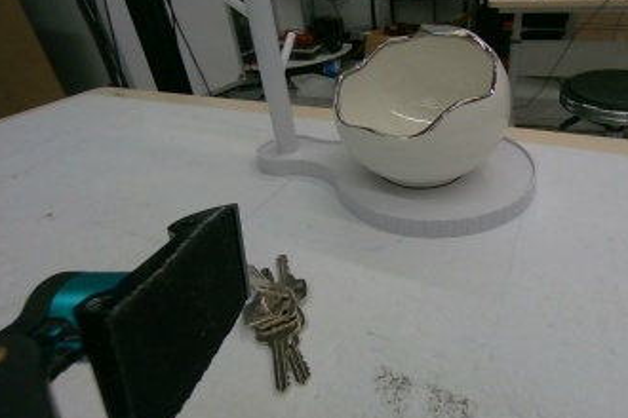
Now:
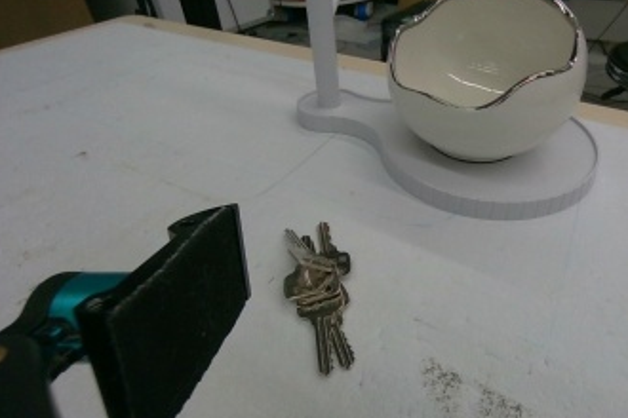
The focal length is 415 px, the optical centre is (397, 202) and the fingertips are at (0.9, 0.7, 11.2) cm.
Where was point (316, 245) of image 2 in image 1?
[275, 275]
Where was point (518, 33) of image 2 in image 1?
[449, 70]
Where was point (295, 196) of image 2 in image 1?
[256, 234]
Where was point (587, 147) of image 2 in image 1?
[524, 164]
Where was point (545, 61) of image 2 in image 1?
[473, 91]
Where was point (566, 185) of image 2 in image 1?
[505, 199]
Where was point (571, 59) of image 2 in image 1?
[492, 86]
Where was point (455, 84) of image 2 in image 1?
[401, 120]
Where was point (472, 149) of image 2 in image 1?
[417, 175]
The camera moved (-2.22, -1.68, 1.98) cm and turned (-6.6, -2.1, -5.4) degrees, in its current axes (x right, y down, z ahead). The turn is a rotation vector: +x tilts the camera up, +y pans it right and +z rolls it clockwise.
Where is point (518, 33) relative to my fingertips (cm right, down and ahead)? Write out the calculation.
In image 1: (449, 70)
Lens distortion: small
With the camera's turn undone = (449, 70) rotated by (6.6, 2.1, 5.4) degrees = (482, 21)
Shift in x = 482 - 518 = -36 px
Pixels from centre = 482 - 397 = 85 px
Depth = (focal length * move right - pixels from centre * move ahead) / shift = (415 * (-2.22) - 85 * 1.98) / (-36) = (-921.3 - 168.3) / (-36) = -1089.6 / (-36) = 30.3 cm
Right of the camera ≈ 8.9 cm
Down from the camera ≈ -12.5 cm
From the fingertips = (right, down, depth) - fingertips = (8.9, -12.5, 30.3) - (0.9, 0.7, 11.2) = (8.0, -13.2, 19.1) cm
Between the fingers? no
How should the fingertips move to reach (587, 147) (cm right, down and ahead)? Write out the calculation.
In image 1: (524, 164)
Lens distortion: small
With the camera's turn undone = (524, 164) rotated by (6.6, 2.1, 5.4) degrees = (548, 128)
Shift in x = 548 - 587 = -39 px
Pixels from centre = 548 - 397 = 151 px
Depth = (focal length * move right - pixels from centre * move ahead) / shift = (415 * (-2.22) - 151 * 1.98) / (-39) = (-921.3 - 298.98) / (-39) = -1220.28 / (-39) = 31.3 cm
Right of the camera = (x - centre x) * depth / focal length = (587 - 397) * 31.3 / 415 = 14.3 cm
Down from the camera = (y - centre y) * depth / focal length = (147 - 202) * 31.3 / 415 = -4.1 cm
From the fingertips = (right, down, depth) - fingertips = (14.3, -4.1, 31.3) - (0.9, 0.7, 11.2) = (13.4, -4.8, 20.1) cm
Between the fingers? no
